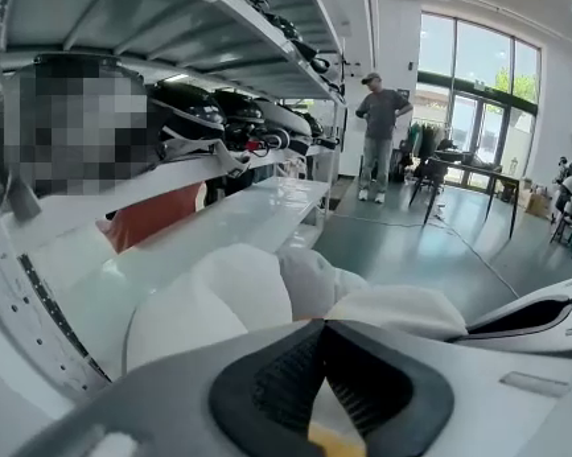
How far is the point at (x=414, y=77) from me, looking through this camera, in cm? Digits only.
307.5
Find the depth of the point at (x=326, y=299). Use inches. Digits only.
24.5
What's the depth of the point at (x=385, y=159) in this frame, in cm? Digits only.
224.2
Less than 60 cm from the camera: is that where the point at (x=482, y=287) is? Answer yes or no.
no
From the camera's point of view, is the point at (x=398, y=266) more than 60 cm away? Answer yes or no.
yes
